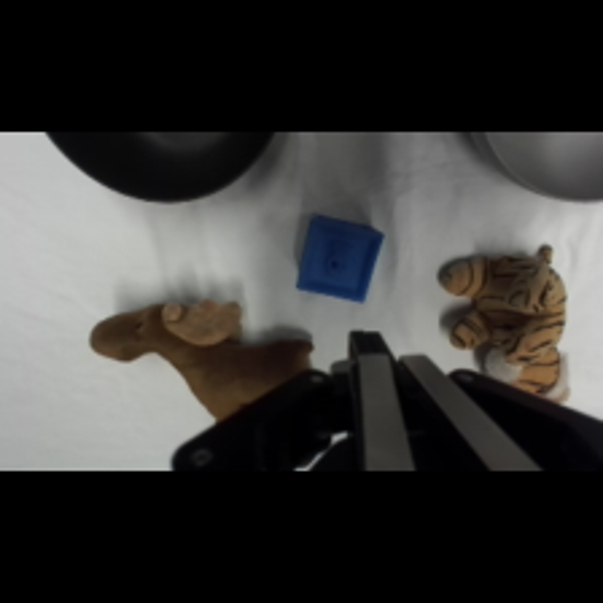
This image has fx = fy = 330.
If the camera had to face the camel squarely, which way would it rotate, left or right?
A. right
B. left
B
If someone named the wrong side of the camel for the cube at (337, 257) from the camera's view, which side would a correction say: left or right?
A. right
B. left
A
